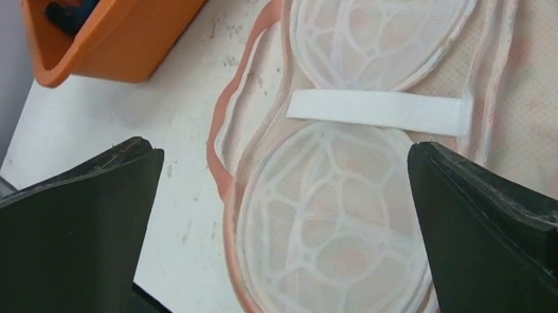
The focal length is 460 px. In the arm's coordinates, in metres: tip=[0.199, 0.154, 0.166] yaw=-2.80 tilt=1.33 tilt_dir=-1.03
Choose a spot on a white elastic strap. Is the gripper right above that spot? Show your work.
White elastic strap: at (395, 110)
Going straight down, the gripper lands at: (461, 202)
Offset right in the picture ≈ -0.026 m
Offset up in the picture ≈ 0.056 m
Picture right, in the arm's axes = (cos(yaw), sin(yaw)) = (cos(-2.80), sin(-2.80)) = (-0.942, -0.335)
Picture up, in the arm's axes = (-sin(yaw), cos(yaw)) = (0.335, -0.942)
Move = offset right · picture right + offset up · picture up = -0.026 · (-0.942, -0.335) + 0.056 · (0.335, -0.942) = (0.043, -0.044) m
Target = tip + move = (0.199, 0.154) + (0.043, -0.044) = (0.242, 0.110) m
Length of the move = √(0.043² + (-0.044)²) = 0.062 m
Lined up (within 0.02 m)? 0.062 ≥ 0.02, so no
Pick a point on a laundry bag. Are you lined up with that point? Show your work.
Laundry bag: at (539, 50)
Going straight down, the gripper lands at: (461, 202)
Offset right in the picture ≈ 0.057 m
Offset up in the picture ≈ 0.082 m
Picture right, in the arm's axes = (cos(yaw), sin(yaw)) = (cos(-2.80), sin(-2.80)) = (-0.942, -0.335)
Picture up, in the arm's axes = (-sin(yaw), cos(yaw)) = (0.335, -0.942)
Move = offset right · picture right + offset up · picture up = 0.057 · (-0.942, -0.335) + 0.082 · (0.335, -0.942) = (-0.026, -0.096) m
Target = tip + move = (0.199, 0.154) + (-0.026, -0.096) = (0.173, 0.058) m
Length of the move = √((-0.026)² + (-0.096)²) = 0.099 m
Lined up (within 0.02 m)? 0.099 ≥ 0.02, so no
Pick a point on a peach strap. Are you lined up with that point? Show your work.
Peach strap: at (270, 15)
Going straight down, the gripper lands at: (461, 202)
Offset right in the picture ≈ -0.147 m
Offset up in the picture ≈ 0.178 m
Picture right, in the arm's axes = (cos(yaw), sin(yaw)) = (cos(-2.80), sin(-2.80)) = (-0.942, -0.335)
Picture up, in the arm's axes = (-sin(yaw), cos(yaw)) = (0.335, -0.942)
Move = offset right · picture right + offset up · picture up = -0.147 · (-0.942, -0.335) + 0.178 · (0.335, -0.942) = (0.198, -0.118) m
Target = tip + move = (0.199, 0.154) + (0.198, -0.118) = (0.397, 0.036) m
Length of the move = √(0.198² + (-0.118)²) = 0.230 m
Lined up (within 0.02 m)? 0.230 ≥ 0.02, so no
